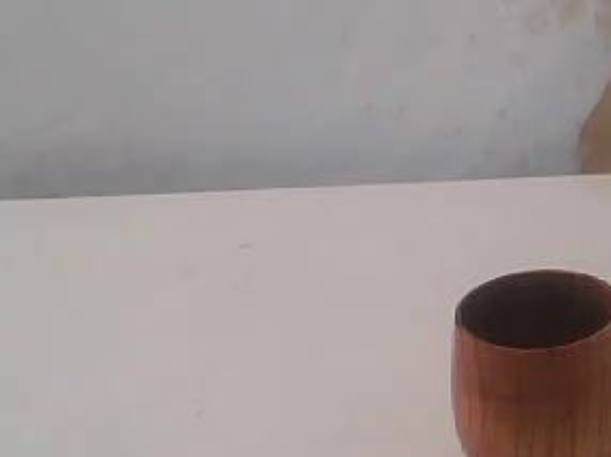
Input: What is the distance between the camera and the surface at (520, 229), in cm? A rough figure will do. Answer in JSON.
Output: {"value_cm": 65}
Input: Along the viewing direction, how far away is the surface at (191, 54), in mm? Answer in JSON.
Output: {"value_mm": 784}
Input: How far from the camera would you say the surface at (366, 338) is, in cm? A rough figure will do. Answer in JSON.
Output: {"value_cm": 55}
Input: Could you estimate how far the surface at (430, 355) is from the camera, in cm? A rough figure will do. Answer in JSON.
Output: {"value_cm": 52}
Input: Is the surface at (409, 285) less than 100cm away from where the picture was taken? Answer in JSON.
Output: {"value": true}
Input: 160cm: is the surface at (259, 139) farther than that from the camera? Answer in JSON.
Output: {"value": false}
